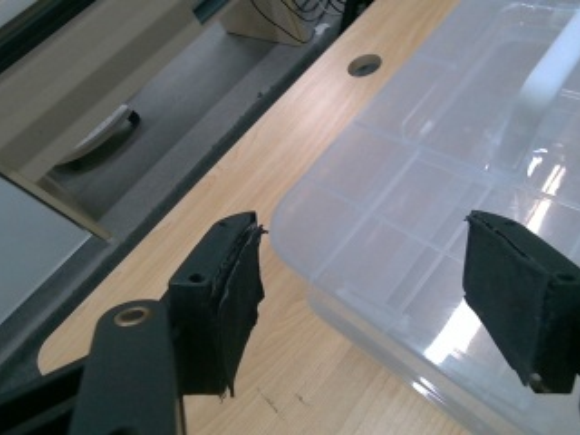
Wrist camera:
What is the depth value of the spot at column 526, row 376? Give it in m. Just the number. 0.074
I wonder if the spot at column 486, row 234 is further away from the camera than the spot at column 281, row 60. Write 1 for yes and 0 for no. 0
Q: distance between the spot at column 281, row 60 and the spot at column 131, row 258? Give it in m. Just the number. 1.420
